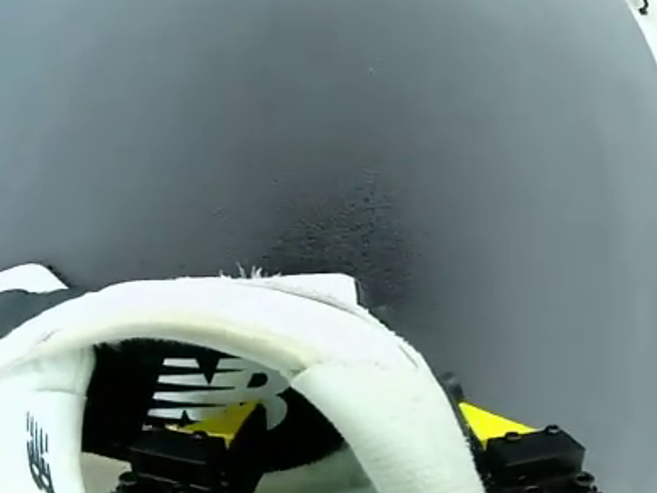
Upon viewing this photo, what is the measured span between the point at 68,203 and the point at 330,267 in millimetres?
137

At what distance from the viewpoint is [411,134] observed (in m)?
0.164

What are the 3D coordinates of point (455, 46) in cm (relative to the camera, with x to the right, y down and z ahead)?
(7.0, -11.8, 17.4)

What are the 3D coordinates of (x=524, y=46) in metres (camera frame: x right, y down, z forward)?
(0.124, -0.135, 0.181)

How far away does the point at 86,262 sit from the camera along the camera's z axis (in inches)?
5.60

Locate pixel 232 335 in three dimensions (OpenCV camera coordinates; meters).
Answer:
(-0.019, 0.017, 0.067)

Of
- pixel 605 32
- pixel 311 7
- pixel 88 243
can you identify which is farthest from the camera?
pixel 605 32

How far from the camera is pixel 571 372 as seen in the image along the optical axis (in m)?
0.158

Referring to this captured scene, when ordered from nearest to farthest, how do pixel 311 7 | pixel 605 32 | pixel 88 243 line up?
pixel 88 243 → pixel 311 7 → pixel 605 32

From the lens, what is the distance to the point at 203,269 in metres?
0.148

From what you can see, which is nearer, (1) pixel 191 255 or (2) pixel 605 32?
(1) pixel 191 255

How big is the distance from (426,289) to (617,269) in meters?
0.136

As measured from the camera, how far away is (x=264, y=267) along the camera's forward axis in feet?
0.491

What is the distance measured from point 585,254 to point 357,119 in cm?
14.8

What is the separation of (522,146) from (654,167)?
144 mm

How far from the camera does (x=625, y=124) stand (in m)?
0.185

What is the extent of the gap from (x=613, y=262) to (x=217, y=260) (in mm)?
224

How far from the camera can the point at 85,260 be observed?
0.467 feet

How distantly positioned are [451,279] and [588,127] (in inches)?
5.85

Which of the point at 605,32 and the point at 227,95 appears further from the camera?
the point at 605,32

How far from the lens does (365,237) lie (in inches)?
6.12

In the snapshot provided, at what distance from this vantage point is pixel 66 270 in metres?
0.141

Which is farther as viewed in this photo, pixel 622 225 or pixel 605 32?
pixel 605 32
